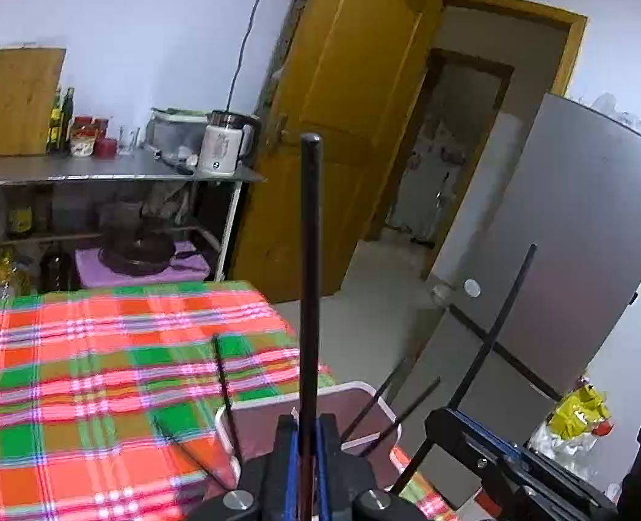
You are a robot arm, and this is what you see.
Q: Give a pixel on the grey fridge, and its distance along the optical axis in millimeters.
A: (554, 275), 909 mm
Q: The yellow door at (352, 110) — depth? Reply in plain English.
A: It's 1673 mm away.
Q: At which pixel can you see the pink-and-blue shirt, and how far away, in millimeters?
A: No pink-and-blue shirt in view, so I can't say.
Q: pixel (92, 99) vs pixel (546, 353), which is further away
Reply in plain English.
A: Looks like pixel (92, 99).
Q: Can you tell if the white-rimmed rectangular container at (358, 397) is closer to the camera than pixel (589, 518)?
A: no
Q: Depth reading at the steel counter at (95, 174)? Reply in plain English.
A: 1021 mm or so.
